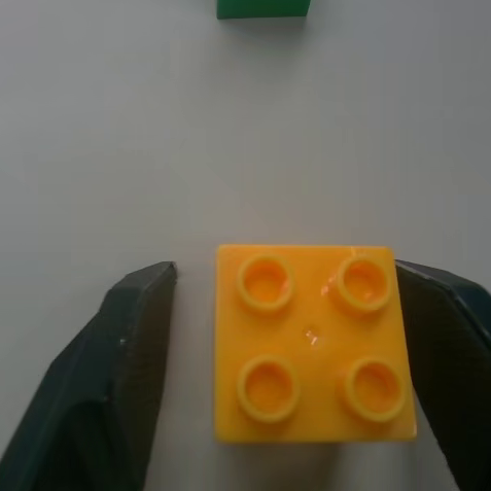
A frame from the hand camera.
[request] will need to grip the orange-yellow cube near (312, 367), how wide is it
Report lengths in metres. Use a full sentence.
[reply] Side to side, the width of the orange-yellow cube near (312, 367) is about 0.034 m.
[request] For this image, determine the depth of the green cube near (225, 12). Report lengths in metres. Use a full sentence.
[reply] The green cube near (225, 12) sits 0.131 m from the camera.
